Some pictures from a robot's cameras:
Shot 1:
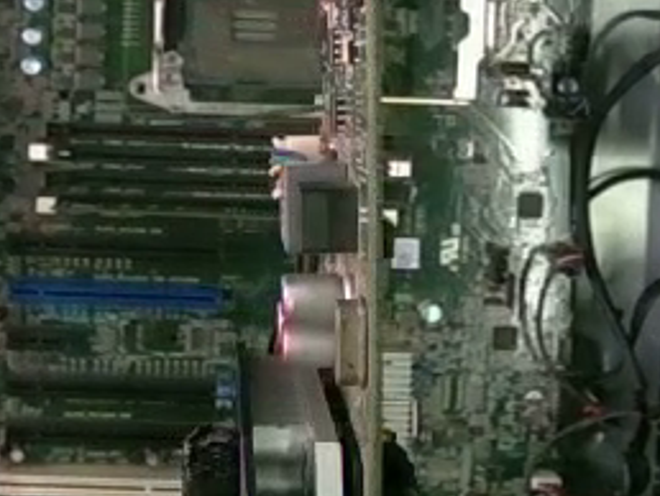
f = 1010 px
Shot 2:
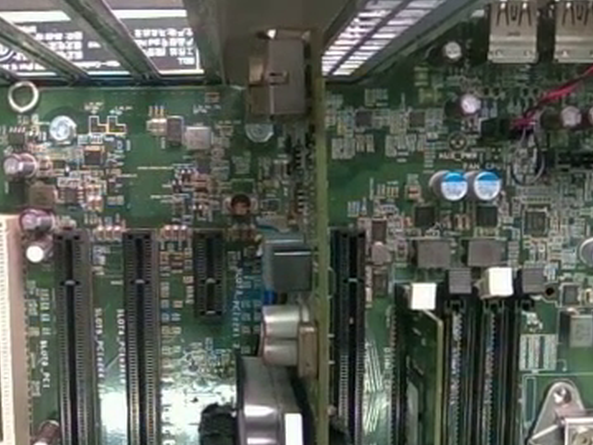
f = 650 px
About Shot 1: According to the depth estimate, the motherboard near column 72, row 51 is 41.1 cm from the camera.
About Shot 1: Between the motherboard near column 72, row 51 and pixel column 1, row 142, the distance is 4.8 cm.
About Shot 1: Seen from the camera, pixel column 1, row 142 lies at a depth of 41.3 cm.
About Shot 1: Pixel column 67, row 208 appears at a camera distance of 41.9 cm.
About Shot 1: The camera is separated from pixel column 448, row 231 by 43.8 cm.
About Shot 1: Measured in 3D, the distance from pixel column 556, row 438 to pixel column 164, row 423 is 16.8 cm.
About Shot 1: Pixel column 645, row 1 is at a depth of 44.1 cm.
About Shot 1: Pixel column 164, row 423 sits 43.7 cm from the camera.
